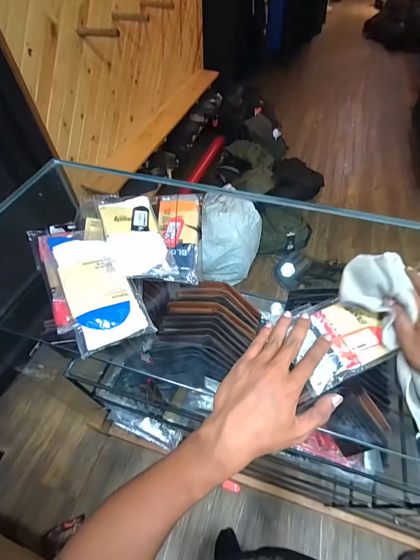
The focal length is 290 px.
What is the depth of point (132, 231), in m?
0.46
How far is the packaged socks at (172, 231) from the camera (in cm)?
49.9
